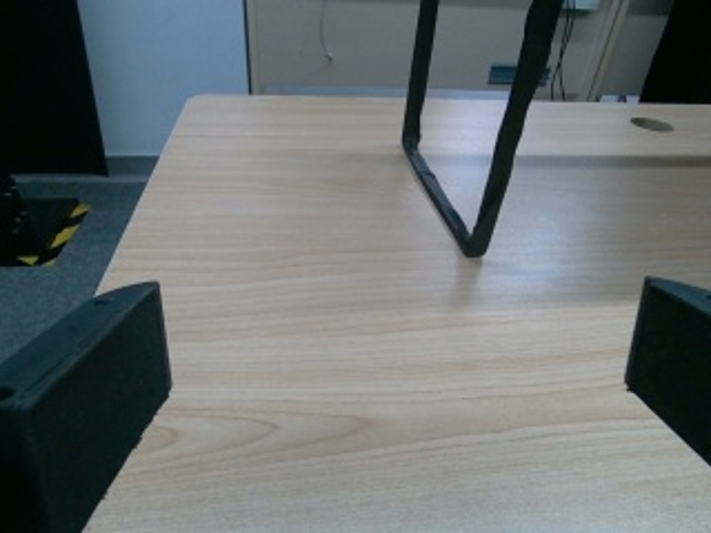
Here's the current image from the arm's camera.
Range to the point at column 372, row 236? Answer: 29.6cm
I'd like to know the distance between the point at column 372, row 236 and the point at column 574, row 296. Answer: 11.8cm
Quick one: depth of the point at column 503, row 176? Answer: 24.4cm
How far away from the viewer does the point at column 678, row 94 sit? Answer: 159.2cm
